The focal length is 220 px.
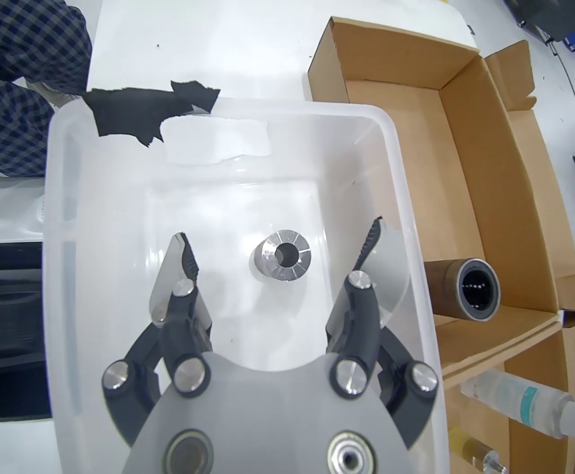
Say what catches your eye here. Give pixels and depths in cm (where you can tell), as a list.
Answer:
- clear plastic bin (395, 148)
- bearing bore (462, 287)
- silver slotted metal sleeve (282, 256): 16.1 cm

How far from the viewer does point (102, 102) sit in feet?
0.342

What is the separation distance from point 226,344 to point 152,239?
0.112 m

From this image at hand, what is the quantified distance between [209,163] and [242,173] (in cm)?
3.4

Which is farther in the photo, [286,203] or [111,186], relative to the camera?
[286,203]

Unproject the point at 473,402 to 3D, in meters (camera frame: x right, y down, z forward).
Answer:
(0.227, 0.206, 0.219)

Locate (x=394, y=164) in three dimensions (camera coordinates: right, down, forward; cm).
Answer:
(7.5, -4.0, 13.6)

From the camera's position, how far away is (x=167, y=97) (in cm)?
10.9

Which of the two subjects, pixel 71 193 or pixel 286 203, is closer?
pixel 71 193

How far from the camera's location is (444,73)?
261 mm

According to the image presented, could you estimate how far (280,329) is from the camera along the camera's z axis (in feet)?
0.645

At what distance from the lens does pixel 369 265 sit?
9.4cm

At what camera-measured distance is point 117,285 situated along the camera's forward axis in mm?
171

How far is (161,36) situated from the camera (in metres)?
0.227

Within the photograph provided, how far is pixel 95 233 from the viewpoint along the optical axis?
128 millimetres

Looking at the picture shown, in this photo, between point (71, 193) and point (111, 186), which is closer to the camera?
point (71, 193)

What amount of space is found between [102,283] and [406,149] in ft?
1.076

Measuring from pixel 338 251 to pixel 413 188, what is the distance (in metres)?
0.135
